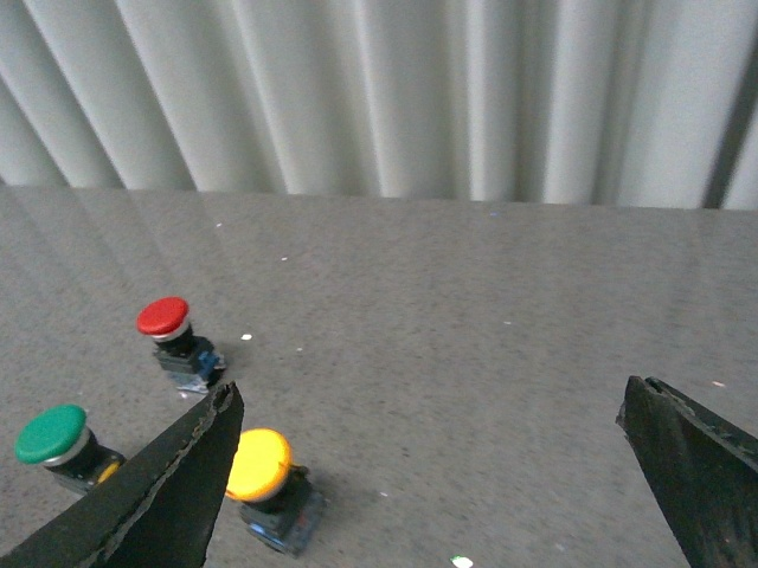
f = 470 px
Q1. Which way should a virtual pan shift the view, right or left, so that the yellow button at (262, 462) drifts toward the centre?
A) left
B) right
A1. A) left

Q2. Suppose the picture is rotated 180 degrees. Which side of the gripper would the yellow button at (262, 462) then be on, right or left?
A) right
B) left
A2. A) right

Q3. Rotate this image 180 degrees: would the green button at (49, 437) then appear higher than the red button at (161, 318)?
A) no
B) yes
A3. B) yes

